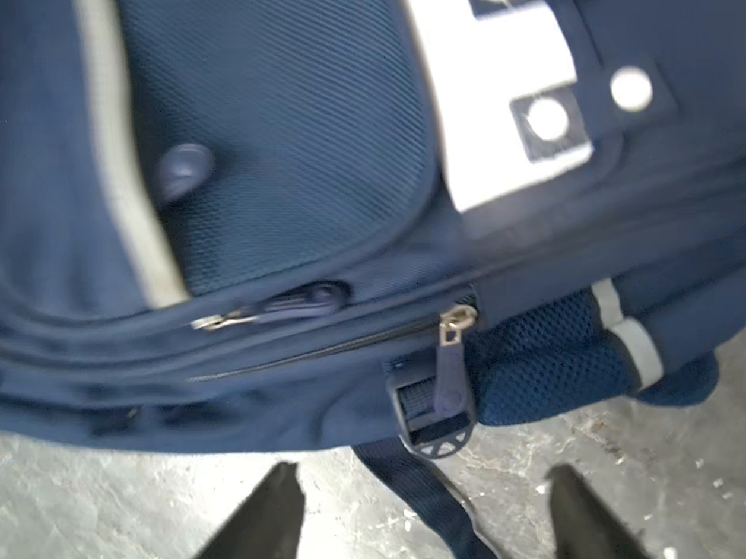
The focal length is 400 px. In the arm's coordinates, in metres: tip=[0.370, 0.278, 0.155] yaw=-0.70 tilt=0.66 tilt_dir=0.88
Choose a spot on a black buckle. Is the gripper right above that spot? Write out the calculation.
Black buckle: at (438, 426)
Going straight down, the gripper lands at: (435, 425)
Error right in the picture ≈ 0.001 m
Error up in the picture ≈ -0.002 m
Picture right, in the arm's axes = (cos(yaw), sin(yaw)) = (cos(-0.70), sin(-0.70)) = (0.765, -0.644)
Picture up, in the arm's axes = (-sin(yaw), cos(yaw)) = (0.644, 0.765)
Move = error right * picture right + error up * picture up = 0.001 * (0.765, -0.644) + (-0.002) * (0.644, 0.765) = (-0.001, -0.002) m
Target = tip + move = (0.370, 0.278) + (-0.001, -0.002) = (0.369, 0.276) m
Distance to move = sqrt((-0.001)^2 + (-0.002)^2) = 0.002 m
Lined up (within 0.02 m)? 0.002 < 0.02, so yes
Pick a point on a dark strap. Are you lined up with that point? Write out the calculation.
Dark strap: at (435, 507)
Going straight down, the gripper lands at: (435, 425)
Error right in the picture ≈ 0.001 m
Error up in the picture ≈ -0.055 m
Picture right, in the arm's axes = (cos(yaw), sin(yaw)) = (cos(-0.70), sin(-0.70)) = (0.765, -0.644)
Picture up, in the arm's axes = (-sin(yaw), cos(yaw)) = (0.644, 0.765)
Move = error right * picture right + error up * picture up = 0.001 * (0.765, -0.644) + (-0.055) * (0.644, 0.765) = (-0.035, -0.043) m
Target = tip + move = (0.370, 0.278) + (-0.035, -0.043) = (0.335, 0.235) m
Distance to move = sqrt((-0.035)^2 + (-0.043)^2) = 0.055 m
Lined up (within 0.02 m)? 0.055 >= 0.02, so no
